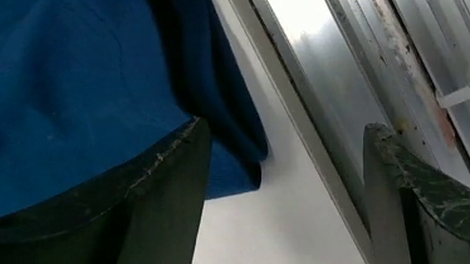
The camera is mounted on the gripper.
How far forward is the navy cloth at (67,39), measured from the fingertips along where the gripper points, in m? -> The navy cloth at (67,39) is 0.035 m ahead.
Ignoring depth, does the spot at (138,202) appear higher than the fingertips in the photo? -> No.
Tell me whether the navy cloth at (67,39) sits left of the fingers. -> Yes
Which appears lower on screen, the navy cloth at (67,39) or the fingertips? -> In the photo, the fingertips appear lower than the navy cloth at (67,39).
